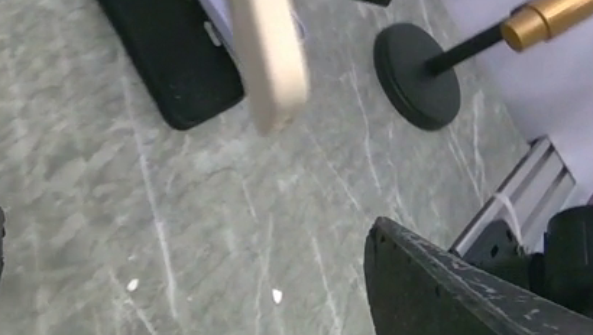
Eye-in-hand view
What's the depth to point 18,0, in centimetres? 35.4
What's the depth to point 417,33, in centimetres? 62.4
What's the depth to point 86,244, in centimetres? 33.5
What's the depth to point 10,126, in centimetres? 32.6
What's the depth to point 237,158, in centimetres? 43.2
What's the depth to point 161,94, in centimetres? 39.4
